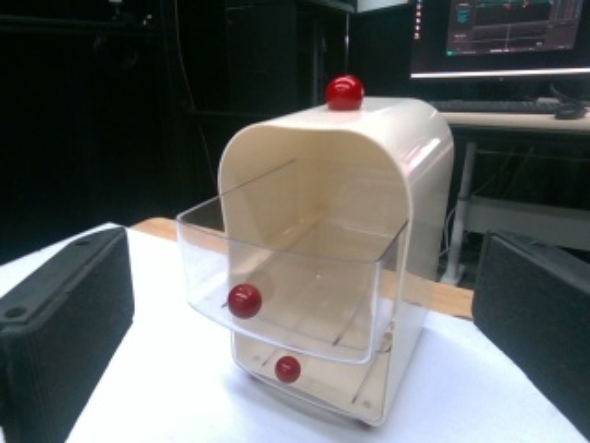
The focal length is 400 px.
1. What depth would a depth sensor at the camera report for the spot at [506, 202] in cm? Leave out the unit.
162.7
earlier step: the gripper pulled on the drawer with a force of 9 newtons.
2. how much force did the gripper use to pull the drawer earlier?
it pulled with a force of 9 newtons.
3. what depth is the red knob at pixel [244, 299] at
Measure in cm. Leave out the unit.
19.4
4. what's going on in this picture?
a cream-coloured organizer with clear drawers and round red knobs sits on a white surface between two dark gripper fingers, with a computer monitor in the background.
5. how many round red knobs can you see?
three
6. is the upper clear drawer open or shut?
it's open
